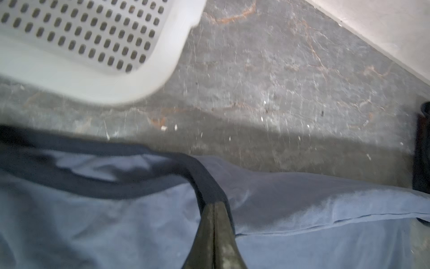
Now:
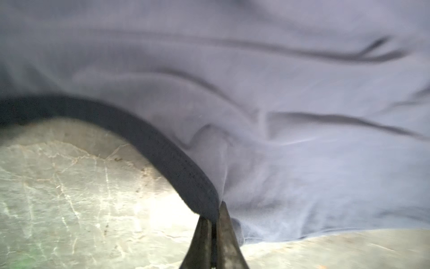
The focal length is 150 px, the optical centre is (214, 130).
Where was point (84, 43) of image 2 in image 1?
out of view
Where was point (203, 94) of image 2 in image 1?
out of view
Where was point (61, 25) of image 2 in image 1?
out of view
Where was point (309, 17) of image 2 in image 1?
out of view
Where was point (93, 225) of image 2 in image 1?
out of view
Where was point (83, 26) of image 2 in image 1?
out of view
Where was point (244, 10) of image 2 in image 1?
out of view
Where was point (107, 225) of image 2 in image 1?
out of view
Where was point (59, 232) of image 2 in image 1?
out of view
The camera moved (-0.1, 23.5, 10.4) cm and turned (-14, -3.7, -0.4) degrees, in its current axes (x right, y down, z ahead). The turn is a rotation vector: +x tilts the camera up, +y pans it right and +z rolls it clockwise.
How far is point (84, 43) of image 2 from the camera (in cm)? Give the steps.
Same point in image 1: out of view, so can't triangulate
Depth ≈ 10.0 cm
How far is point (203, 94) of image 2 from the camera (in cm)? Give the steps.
Same point in image 1: out of view, so can't triangulate
Depth ≈ 11.4 cm
